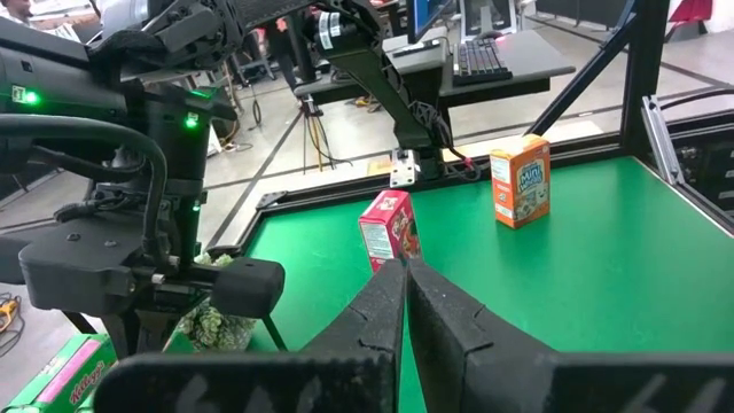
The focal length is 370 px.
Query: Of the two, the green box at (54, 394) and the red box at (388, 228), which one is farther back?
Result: The red box
